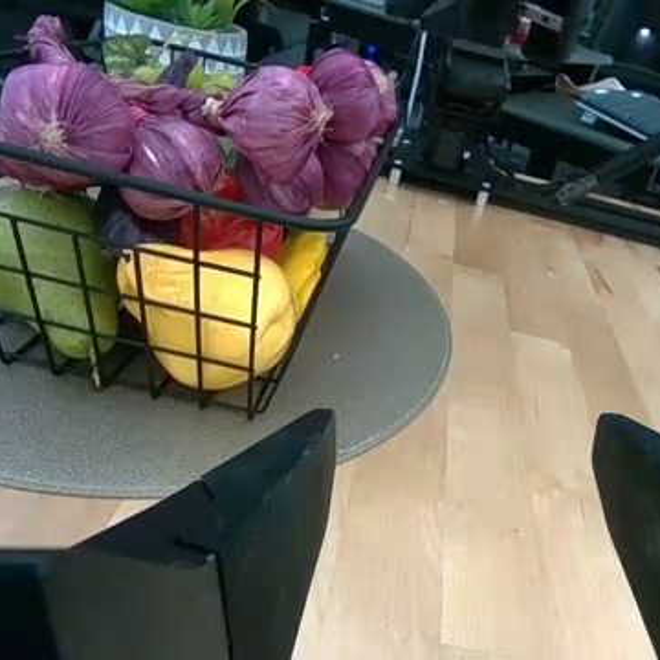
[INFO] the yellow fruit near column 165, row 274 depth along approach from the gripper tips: 0.177m
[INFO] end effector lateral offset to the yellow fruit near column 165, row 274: Left: 0.129m
